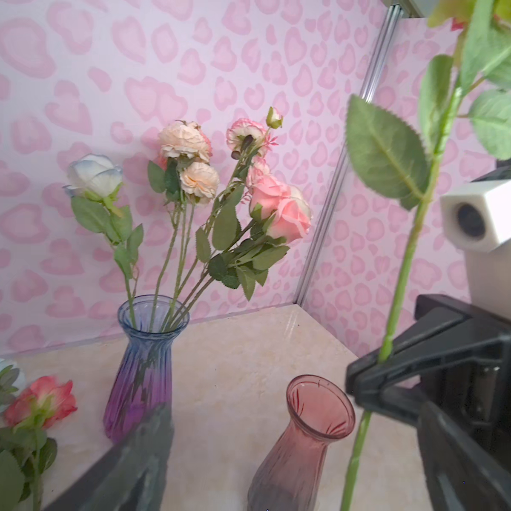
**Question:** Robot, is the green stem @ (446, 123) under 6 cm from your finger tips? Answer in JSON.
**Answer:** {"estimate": false}

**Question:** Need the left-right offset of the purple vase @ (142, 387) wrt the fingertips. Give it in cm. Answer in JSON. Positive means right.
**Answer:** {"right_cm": -22.8}

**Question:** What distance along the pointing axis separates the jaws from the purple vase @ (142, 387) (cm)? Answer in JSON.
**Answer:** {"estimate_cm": 25.2}

